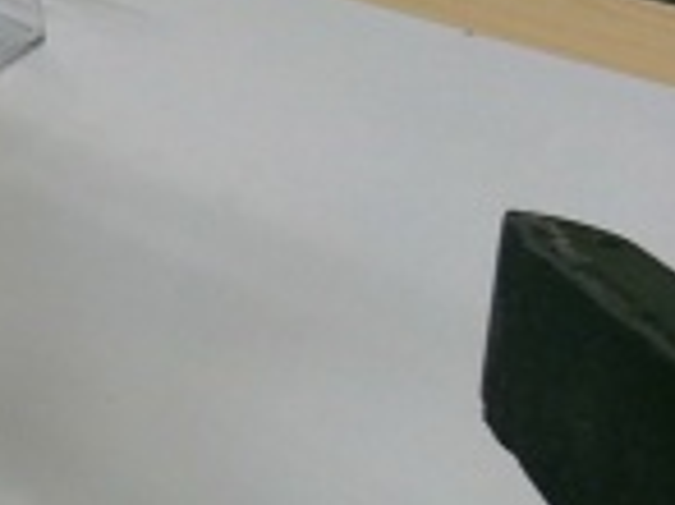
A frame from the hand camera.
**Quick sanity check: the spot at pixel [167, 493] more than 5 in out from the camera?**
yes

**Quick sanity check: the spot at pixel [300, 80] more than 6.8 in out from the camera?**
yes

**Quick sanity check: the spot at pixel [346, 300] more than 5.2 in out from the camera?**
yes

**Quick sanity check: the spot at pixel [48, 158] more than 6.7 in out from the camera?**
yes

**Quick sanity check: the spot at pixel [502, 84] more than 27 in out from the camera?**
no

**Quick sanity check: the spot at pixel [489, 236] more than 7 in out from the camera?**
yes

